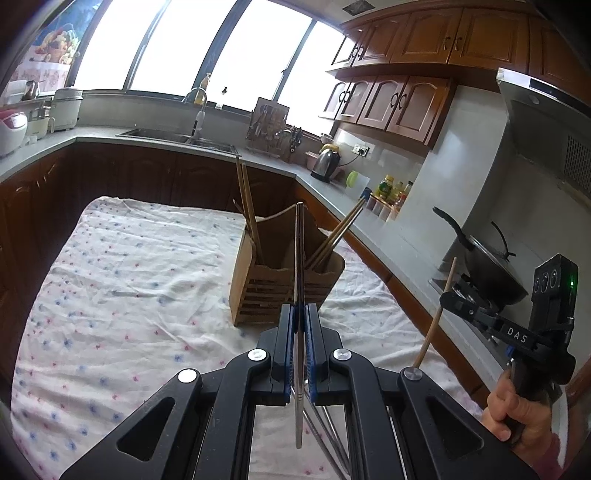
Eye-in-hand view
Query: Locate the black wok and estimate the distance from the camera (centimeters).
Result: (480, 265), 60.1 cm
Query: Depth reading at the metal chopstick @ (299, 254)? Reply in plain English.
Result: It's 14.4 cm away.
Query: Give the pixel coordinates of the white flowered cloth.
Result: (129, 280)
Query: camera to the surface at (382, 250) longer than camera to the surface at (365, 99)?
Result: no
